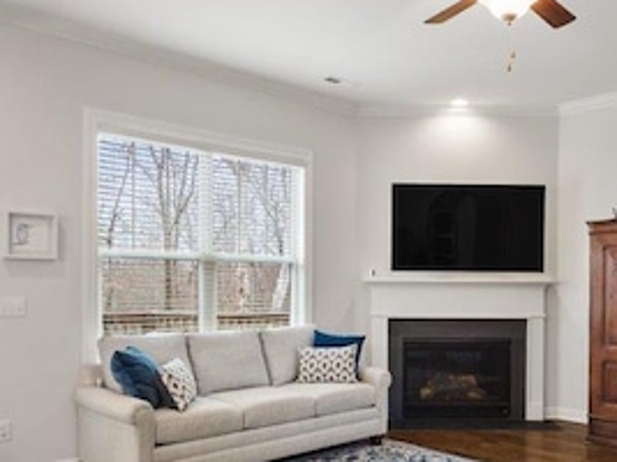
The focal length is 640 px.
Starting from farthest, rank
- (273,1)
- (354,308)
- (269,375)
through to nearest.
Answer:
(354,308) > (269,375) > (273,1)

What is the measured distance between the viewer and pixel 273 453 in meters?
4.09

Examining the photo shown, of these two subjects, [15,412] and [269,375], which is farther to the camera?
[269,375]

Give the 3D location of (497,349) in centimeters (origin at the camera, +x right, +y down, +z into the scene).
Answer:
(172, 108, 547)

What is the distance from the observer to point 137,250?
476 cm

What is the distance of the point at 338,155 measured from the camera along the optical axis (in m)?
5.86

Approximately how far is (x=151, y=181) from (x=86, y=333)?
119cm

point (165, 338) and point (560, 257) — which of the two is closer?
point (165, 338)

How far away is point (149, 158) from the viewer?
16.0 ft

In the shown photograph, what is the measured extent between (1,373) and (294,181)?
269 centimetres

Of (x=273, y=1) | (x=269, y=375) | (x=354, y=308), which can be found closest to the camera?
(x=273, y=1)

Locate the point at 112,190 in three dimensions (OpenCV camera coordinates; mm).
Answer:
(-1324, -253, 4666)

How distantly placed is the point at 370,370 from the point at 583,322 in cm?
208

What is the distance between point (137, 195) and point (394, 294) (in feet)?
7.54

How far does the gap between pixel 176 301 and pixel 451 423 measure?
2525 millimetres

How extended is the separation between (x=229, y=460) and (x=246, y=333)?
118 centimetres

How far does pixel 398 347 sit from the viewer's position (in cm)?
557

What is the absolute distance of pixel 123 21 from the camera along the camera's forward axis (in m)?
4.32

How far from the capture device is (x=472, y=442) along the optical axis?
15.5 ft

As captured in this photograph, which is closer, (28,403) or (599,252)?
(28,403)

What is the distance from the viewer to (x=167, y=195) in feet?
16.2

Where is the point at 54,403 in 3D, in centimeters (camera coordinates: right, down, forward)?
(-158, 111, 419)

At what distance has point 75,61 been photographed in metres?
4.48
